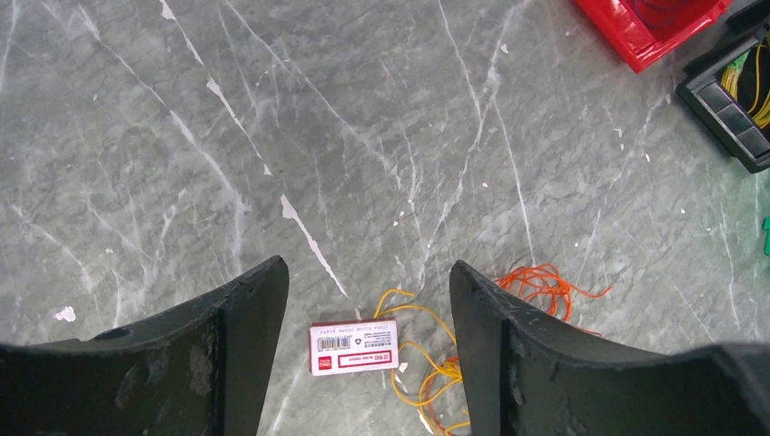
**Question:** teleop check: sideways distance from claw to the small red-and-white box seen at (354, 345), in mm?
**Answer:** 18 left

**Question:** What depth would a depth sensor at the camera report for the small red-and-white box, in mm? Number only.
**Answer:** 309

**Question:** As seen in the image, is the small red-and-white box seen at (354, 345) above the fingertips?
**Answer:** no

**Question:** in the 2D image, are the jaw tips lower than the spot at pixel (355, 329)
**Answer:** no

